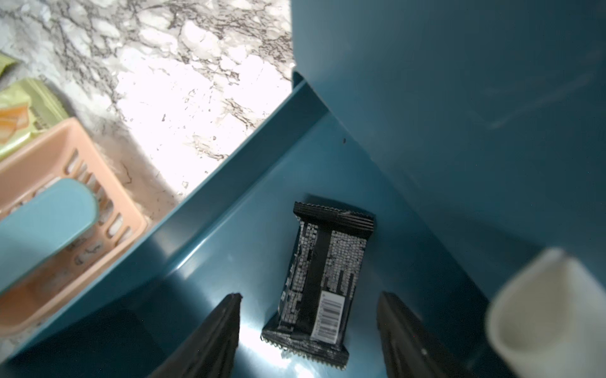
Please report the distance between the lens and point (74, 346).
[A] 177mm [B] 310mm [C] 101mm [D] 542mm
[C] 101mm
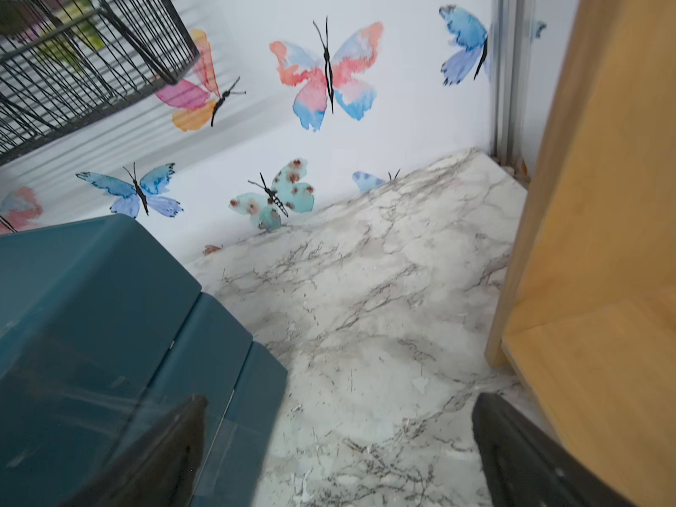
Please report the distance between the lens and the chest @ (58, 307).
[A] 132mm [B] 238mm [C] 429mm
[A] 132mm
